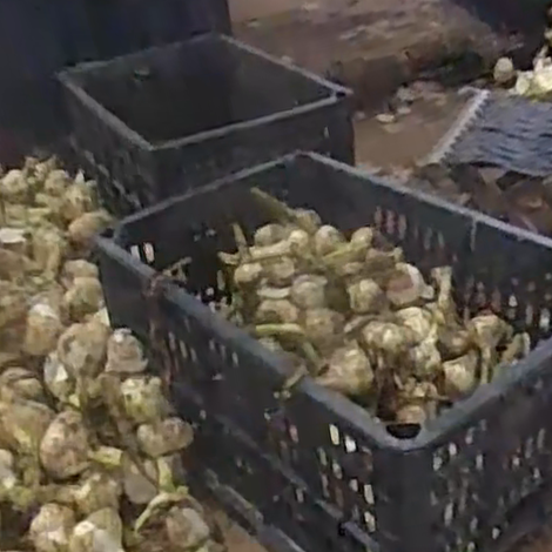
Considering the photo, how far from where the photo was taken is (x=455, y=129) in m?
1.097

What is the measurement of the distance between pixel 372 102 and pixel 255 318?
99.3cm

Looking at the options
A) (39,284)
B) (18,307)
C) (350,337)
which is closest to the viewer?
(350,337)

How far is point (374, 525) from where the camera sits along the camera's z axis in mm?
611

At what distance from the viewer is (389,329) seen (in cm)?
73.9

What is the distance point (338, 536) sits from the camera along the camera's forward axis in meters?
0.661

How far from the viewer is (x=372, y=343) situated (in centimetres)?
75.0

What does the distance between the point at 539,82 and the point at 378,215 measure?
2.311ft

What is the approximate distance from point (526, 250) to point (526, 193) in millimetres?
279

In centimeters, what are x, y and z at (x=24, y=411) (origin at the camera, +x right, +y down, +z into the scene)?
(-24.6, 13.3, 80.0)

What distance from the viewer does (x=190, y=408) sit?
0.782 m

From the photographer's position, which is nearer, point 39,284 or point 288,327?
point 288,327

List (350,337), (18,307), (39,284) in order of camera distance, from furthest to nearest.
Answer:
1. (39,284)
2. (18,307)
3. (350,337)

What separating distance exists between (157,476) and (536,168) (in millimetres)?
581

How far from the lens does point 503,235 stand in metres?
0.777

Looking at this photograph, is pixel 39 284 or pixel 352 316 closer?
pixel 352 316

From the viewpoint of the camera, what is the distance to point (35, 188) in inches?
49.41

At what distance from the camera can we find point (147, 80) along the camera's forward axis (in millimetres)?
1286

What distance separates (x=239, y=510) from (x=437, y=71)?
3.744 ft

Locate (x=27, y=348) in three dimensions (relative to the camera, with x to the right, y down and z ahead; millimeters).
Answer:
(-260, 76, 860)

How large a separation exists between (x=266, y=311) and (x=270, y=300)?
0.046 feet

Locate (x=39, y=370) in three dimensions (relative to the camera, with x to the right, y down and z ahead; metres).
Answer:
(-0.248, 0.100, 0.860)

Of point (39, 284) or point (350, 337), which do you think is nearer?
point (350, 337)
